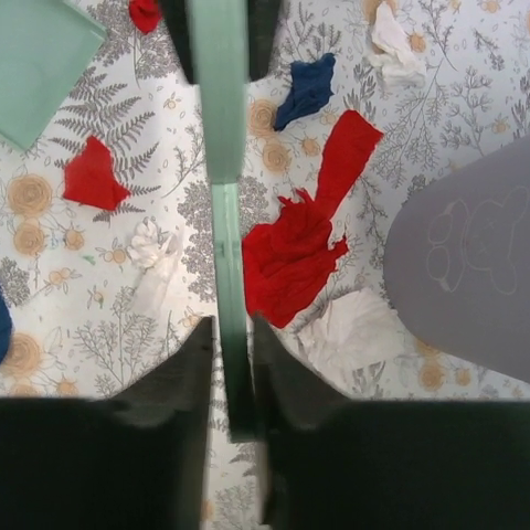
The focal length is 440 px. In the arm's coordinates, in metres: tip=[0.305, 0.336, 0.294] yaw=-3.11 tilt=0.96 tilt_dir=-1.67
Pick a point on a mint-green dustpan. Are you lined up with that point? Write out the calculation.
Mint-green dustpan: pixel (6, 60)
Going straight down, the gripper lands at: (233, 325)
Gap right in the picture: about -0.171 m
Gap up in the picture: about 0.232 m
Picture right, in the arm's axes = (cos(yaw), sin(yaw)) = (cos(-3.11), sin(-3.11)) = (-1.000, -0.032)
Picture up, in the arm's axes = (-sin(yaw), cos(yaw)) = (0.032, -1.000)
Move = gap right * picture right + gap up * picture up = -0.171 * (-1.000, -0.032) + 0.232 * (0.032, -1.000) = (0.178, -0.227) m
Target = tip + move = (0.305, 0.336) + (0.178, -0.227) = (0.483, 0.109) m
Distance to move = sqrt(0.178^2 + (-0.227)^2) = 0.288 m
Lined up (within 0.02 m)? 0.288 >= 0.02, so no
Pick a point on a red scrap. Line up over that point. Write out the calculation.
Red scrap: pixel (91, 184)
Going straight down, the gripper lands at: (233, 325)
Gap right in the picture: about -0.090 m
Gap up in the picture: about 0.116 m
Picture right, in the arm's axes = (cos(yaw), sin(yaw)) = (cos(-3.11), sin(-3.11)) = (-1.000, -0.032)
Picture up, in the arm's axes = (-sin(yaw), cos(yaw)) = (0.032, -1.000)
Move = gap right * picture right + gap up * picture up = -0.090 * (-1.000, -0.032) + 0.116 * (0.032, -1.000) = (0.094, -0.113) m
Target = tip + move = (0.305, 0.336) + (0.094, -0.113) = (0.399, 0.223) m
Distance to move = sqrt(0.094^2 + (-0.113)^2) = 0.147 m
Lined up to begin with (within 0.02 m)? 0.147 >= 0.02, so no
